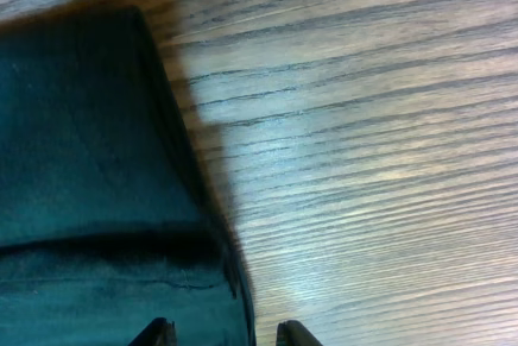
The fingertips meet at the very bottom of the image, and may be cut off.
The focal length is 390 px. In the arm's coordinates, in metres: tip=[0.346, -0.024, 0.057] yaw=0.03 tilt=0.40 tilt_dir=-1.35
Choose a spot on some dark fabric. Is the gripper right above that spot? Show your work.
Dark fabric: at (39, 237)
Spot straight below the gripper: (211, 168)
Error right in the image ≈ -0.068 m
Error up in the image ≈ -0.025 m
Image right, in the arm's axes = (cos(yaw), sin(yaw)) = (cos(0.03), sin(0.03)) = (1.000, 0.030)
Image up, in the arm's axes = (-sin(yaw), cos(yaw)) = (-0.030, 1.000)
Move = error right × image right + error up × image up = -0.068 × (1.000, 0.030) + (-0.025) × (-0.030, 1.000) = (-0.067, -0.027) m
New position = tip + move = (0.346, -0.024) + (-0.067, -0.027) = (0.279, -0.051) m
Distance to move = √((-0.067)² + (-0.027)²) = 0.072 m
Lined up (within 0.02 m)? 0.072 ≥ 0.02, so no
